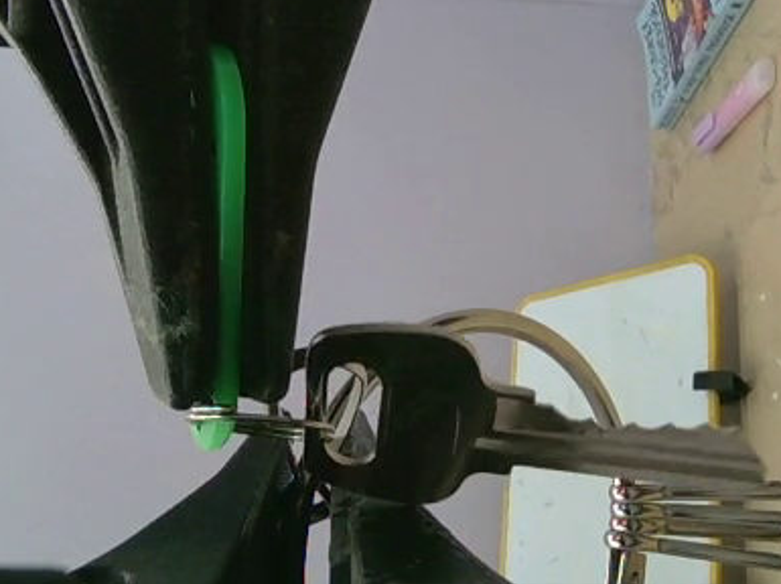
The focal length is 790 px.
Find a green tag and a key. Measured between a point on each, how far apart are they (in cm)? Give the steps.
Green tag: pixel (226, 209), depth ≈ 8.5 cm
Key: pixel (402, 408), depth ≈ 9.9 cm
Offset in the image plane ≈ 3.1 cm
Depth offset = 9.9 - 8.5 = 1.4 cm
Total distance = sqrt(offset in the image plane^2 + depth offset^2) = sqrt(3.1^2 + 1.4^2) = 3.4 cm
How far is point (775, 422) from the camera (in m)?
0.51
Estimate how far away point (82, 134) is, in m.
0.12
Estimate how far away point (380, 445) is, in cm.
9.9
